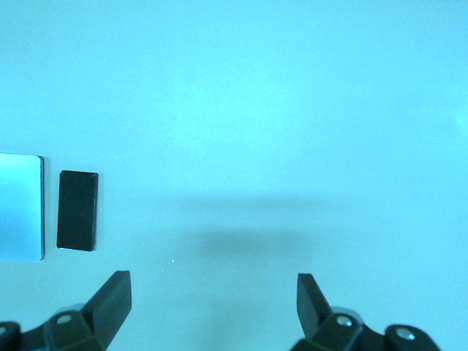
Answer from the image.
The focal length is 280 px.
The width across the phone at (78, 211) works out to seven centimetres.
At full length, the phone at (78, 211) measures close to sixteen centimetres.
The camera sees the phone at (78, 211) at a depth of fifty-five centimetres.
